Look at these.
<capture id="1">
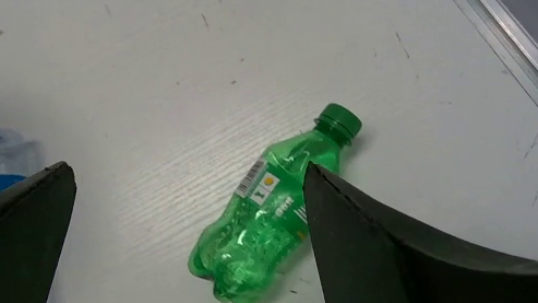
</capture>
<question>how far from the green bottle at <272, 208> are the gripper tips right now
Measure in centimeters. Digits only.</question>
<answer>15.3</answer>
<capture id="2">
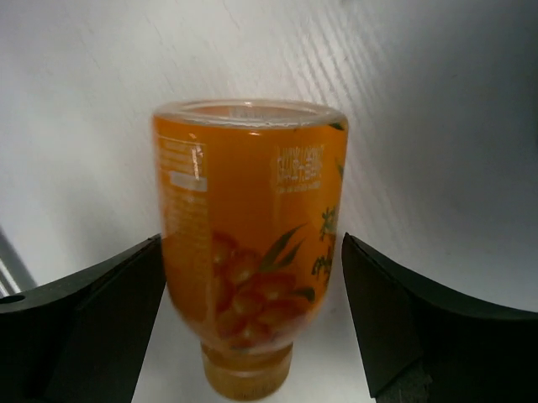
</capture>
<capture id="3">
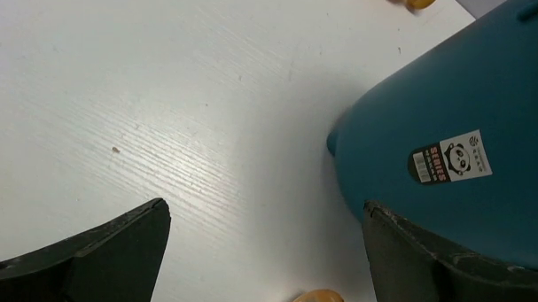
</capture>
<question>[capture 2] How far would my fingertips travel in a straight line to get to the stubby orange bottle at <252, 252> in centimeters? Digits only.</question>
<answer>5.9</answer>
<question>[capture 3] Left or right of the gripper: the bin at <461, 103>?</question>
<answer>right</answer>
